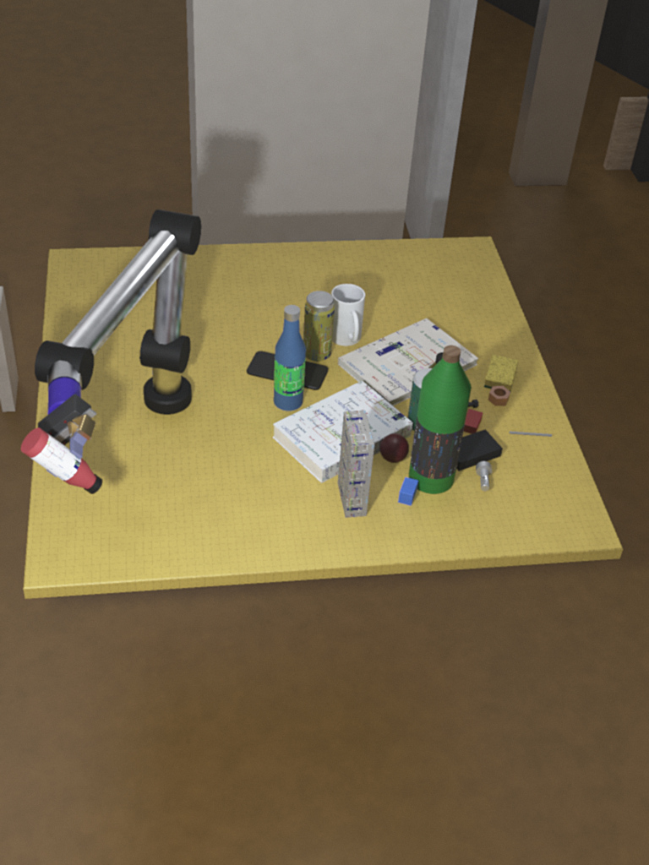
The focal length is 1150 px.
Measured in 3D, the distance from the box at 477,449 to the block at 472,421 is 0.09 metres.
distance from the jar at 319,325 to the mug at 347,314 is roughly 0.09 metres
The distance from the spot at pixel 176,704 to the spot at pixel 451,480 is 1.04 metres.
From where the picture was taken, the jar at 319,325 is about 2.36 metres away.
